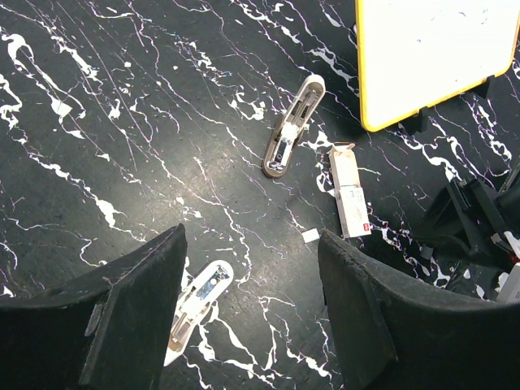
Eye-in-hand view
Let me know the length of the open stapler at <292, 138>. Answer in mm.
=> 114
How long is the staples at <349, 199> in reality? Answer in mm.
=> 106
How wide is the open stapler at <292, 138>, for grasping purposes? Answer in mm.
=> 26
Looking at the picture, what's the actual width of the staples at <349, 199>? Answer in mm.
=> 32
